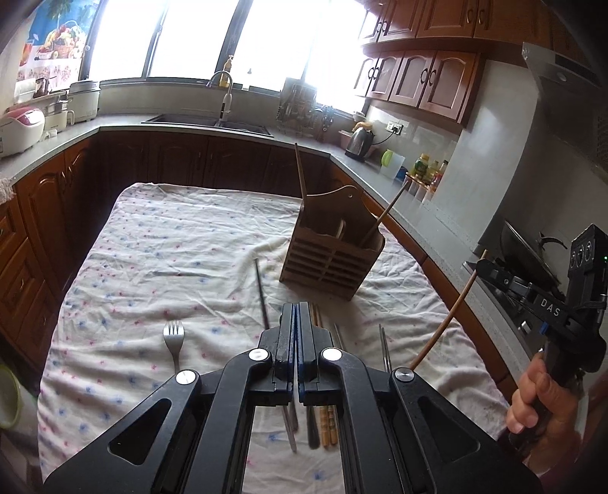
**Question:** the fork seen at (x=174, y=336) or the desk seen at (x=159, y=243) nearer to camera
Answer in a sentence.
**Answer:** Looking at the fork seen at (x=174, y=336) and the desk seen at (x=159, y=243), what sits nearer the lens is the fork.

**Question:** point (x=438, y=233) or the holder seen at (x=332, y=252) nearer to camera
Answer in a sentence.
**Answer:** Looking at point (x=438, y=233) and the holder seen at (x=332, y=252), what sits nearer the lens is the holder seen at (x=332, y=252).

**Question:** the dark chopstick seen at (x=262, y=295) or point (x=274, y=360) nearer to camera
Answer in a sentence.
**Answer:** Looking at the dark chopstick seen at (x=262, y=295) and point (x=274, y=360), what sits nearer the lens is point (x=274, y=360).

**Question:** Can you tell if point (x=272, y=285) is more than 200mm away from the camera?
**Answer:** Yes.

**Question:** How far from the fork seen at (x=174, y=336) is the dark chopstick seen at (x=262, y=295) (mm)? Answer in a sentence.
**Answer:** The estimated distance from the fork seen at (x=174, y=336) to the dark chopstick seen at (x=262, y=295) is 161mm.

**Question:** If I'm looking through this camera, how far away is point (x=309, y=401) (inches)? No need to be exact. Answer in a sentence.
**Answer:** Point (x=309, y=401) appears at a camera distance of 3in.

